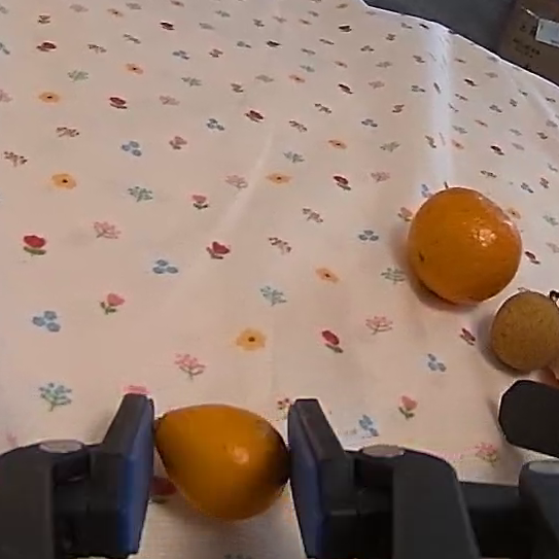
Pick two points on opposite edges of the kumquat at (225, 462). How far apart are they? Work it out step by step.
Real span ≈ 2.4 cm
Edge pixels: (205, 403), (246, 519)
Span in the image = √((246 − 205)² + (519 − 403)²) = 123 px
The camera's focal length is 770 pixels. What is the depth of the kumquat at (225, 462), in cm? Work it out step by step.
Depth = focal length × real span / span in the image = 770 × 2.4 / 123 = 15.0 cm
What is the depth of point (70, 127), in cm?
25.6
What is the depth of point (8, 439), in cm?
15.0
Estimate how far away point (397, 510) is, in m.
0.09
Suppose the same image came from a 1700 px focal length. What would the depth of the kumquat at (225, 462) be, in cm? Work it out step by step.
Depth = focal length × real span / span in the image = 1700 × 2.4 / 123 = 33.2 cm
